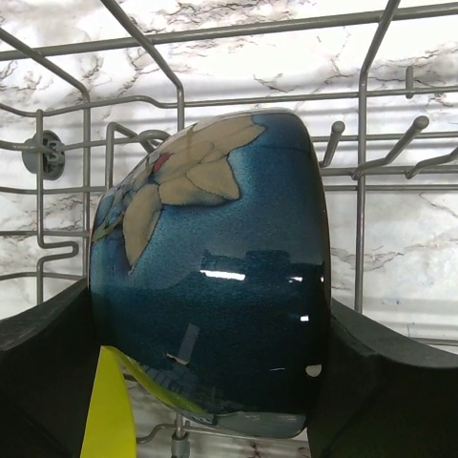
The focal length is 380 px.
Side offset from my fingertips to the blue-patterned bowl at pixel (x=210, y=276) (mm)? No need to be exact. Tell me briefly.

About 6 mm right.

